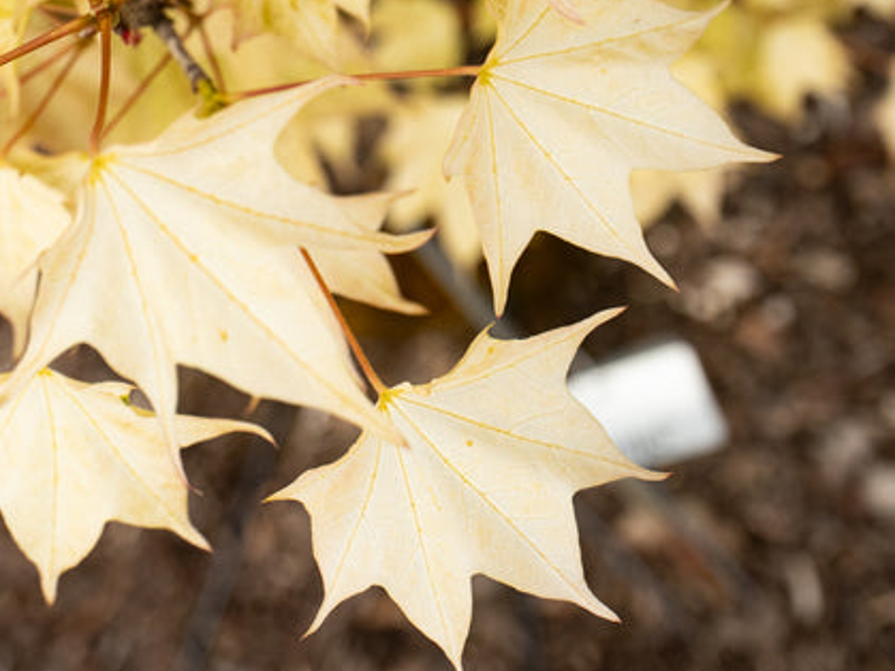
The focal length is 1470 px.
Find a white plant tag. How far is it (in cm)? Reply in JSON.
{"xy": [654, 402], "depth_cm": 47.3}
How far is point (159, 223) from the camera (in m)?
0.254
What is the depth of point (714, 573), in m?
0.573
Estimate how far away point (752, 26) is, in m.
0.597
